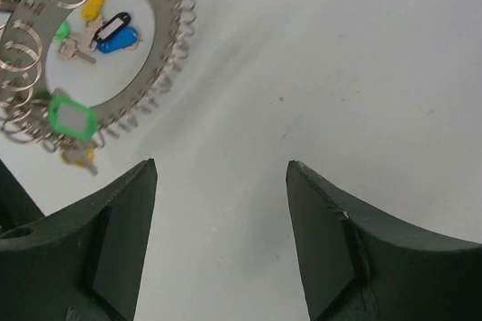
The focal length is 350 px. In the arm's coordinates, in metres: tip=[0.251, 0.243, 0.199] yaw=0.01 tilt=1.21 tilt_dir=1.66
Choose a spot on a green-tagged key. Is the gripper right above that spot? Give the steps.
Green-tagged key: at (72, 118)
Where the gripper would land: (263, 205)
Error right in the image: about -0.105 m
Error up in the image: about 0.044 m
Image right, in the arm's axes = (cos(yaw), sin(yaw)) = (cos(0.01), sin(0.01)) = (1.000, 0.010)
Image up, in the arm's axes = (-sin(yaw), cos(yaw)) = (-0.010, 1.000)
Move = error right * image right + error up * image up = -0.105 * (1.000, 0.010) + 0.044 * (-0.010, 1.000) = (-0.105, 0.043) m
Target = tip + move = (0.251, 0.243) + (-0.105, 0.043) = (0.146, 0.286) m
Length of the move = sqrt((-0.105)^2 + 0.043^2) = 0.113 m
Lined up (within 0.02 m)? 0.113 >= 0.02, so no
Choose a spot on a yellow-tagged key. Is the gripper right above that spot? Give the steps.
Yellow-tagged key: at (90, 10)
Where the gripper would land: (263, 205)
Error right in the image: about -0.188 m
Error up in the image: about 0.222 m
Image right, in the arm's axes = (cos(yaw), sin(yaw)) = (cos(0.01), sin(0.01)) = (1.000, 0.010)
Image up, in the arm's axes = (-sin(yaw), cos(yaw)) = (-0.010, 1.000)
Move = error right * image right + error up * image up = -0.188 * (1.000, 0.010) + 0.222 * (-0.010, 1.000) = (-0.190, 0.220) m
Target = tip + move = (0.251, 0.243) + (-0.190, 0.220) = (0.061, 0.463) m
Length of the move = sqrt((-0.190)^2 + 0.220^2) = 0.291 m
Lined up (within 0.02 m)? 0.291 >= 0.02, so no
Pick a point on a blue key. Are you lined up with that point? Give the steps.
Blue key: at (126, 37)
Where the gripper would land: (263, 205)
Error right in the image: about -0.141 m
Error up in the image: about 0.182 m
Image right, in the arm's axes = (cos(yaw), sin(yaw)) = (cos(0.01), sin(0.01)) = (1.000, 0.010)
Image up, in the arm's axes = (-sin(yaw), cos(yaw)) = (-0.010, 1.000)
Move = error right * image right + error up * image up = -0.141 * (1.000, 0.010) + 0.182 * (-0.010, 1.000) = (-0.143, 0.181) m
Target = tip + move = (0.251, 0.243) + (-0.143, 0.181) = (0.108, 0.424) m
Length of the move = sqrt((-0.143)^2 + 0.181^2) = 0.231 m
Lined up (within 0.02 m)? 0.231 >= 0.02, so no
